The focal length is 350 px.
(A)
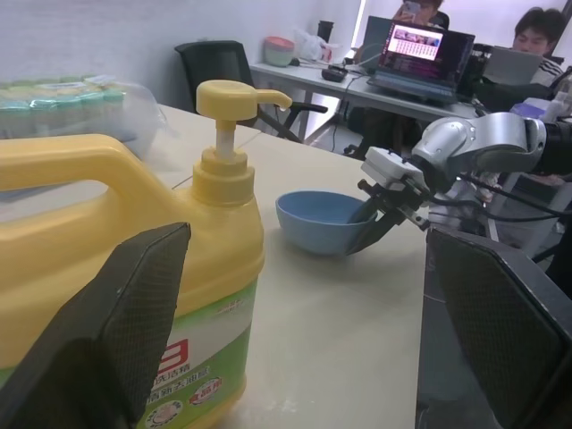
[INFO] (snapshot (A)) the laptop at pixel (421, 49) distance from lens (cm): 141.7
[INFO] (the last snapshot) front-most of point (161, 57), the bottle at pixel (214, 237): bottle at pixel (214, 237)
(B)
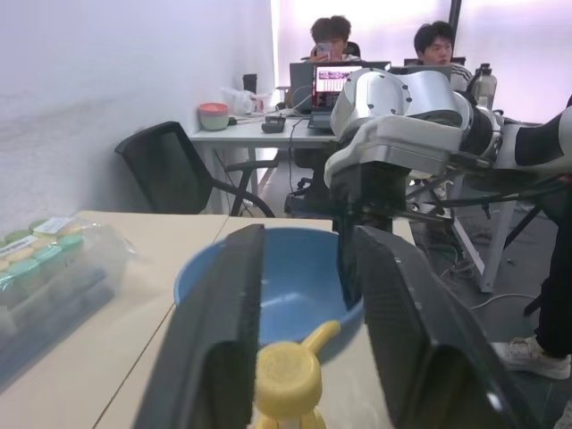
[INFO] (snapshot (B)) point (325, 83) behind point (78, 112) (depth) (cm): 72.1
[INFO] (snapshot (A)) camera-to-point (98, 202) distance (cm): 14.4
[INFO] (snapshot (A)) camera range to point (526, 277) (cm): 6.7
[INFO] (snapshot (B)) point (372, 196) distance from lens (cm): 23.5
